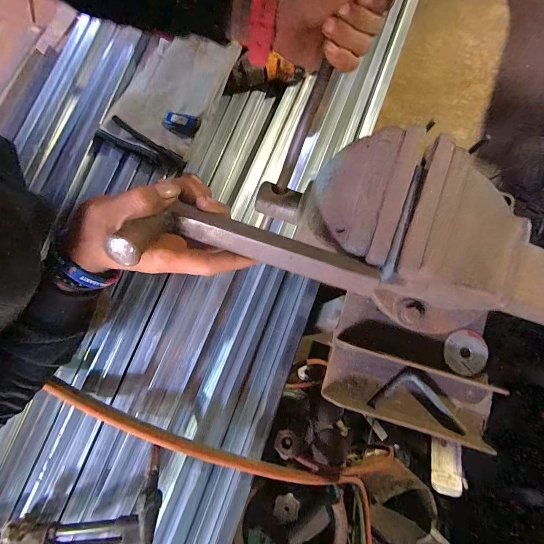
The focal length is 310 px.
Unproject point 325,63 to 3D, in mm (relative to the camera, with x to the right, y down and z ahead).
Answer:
(53, -206, 308)

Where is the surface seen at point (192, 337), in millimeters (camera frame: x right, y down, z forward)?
(-125, 105, 496)

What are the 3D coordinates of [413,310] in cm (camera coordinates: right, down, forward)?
(18.8, 5.1, 41.5)

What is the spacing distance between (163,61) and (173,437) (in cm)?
66.9

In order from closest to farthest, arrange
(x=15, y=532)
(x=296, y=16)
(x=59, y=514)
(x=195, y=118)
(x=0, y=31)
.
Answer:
(x=296, y=16)
(x=15, y=532)
(x=59, y=514)
(x=195, y=118)
(x=0, y=31)

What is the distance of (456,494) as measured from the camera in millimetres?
917

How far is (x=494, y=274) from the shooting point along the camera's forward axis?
302mm

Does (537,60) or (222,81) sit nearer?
(222,81)

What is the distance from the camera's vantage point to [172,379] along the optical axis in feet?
1.556

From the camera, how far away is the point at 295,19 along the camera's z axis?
29.5 cm

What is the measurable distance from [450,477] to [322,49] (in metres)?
1.159

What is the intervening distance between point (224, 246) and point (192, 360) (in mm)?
289

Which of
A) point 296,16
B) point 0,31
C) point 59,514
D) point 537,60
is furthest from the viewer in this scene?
point 537,60

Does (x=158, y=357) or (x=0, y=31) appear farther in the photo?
(x=0, y=31)

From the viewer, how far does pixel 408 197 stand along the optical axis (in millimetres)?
265

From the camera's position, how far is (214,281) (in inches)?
19.78

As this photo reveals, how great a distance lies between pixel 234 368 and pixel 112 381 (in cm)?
18.4

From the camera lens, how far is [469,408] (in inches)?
17.13

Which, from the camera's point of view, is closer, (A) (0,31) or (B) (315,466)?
(B) (315,466)

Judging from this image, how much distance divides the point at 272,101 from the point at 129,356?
20.24 inches

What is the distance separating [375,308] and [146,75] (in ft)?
2.004

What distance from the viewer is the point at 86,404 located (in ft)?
1.438

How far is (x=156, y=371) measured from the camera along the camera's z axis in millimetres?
475
